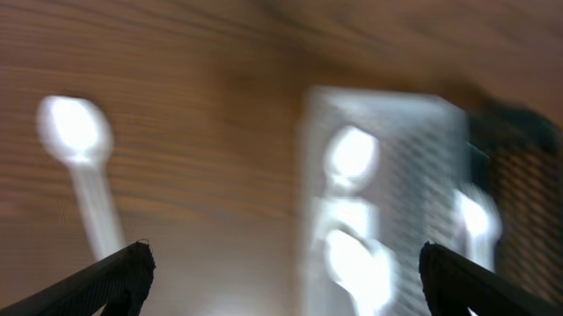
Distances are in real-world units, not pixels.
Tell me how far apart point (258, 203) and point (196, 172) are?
0.071 m

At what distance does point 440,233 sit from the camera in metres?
0.277

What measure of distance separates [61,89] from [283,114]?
0.224 meters

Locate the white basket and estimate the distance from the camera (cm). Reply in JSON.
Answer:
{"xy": [433, 167], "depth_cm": 26.3}

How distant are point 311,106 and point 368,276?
0.654 feet

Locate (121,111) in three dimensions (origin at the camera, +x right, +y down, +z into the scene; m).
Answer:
(-0.164, -0.048, 0.287)

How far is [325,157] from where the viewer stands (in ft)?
1.051

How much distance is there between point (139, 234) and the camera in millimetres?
278

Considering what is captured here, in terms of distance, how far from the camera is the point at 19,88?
0.894ft

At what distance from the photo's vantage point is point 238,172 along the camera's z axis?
0.302 meters

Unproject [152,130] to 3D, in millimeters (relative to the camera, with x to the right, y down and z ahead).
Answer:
(-134, -29, 291)

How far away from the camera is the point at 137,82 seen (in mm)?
293

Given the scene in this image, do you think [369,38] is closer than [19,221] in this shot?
No

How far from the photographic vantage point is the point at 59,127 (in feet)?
0.898

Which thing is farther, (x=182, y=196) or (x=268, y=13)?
(x=268, y=13)

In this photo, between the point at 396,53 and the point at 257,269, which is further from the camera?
the point at 396,53

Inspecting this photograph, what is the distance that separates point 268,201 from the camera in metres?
0.305

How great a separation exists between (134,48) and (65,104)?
0.283 feet
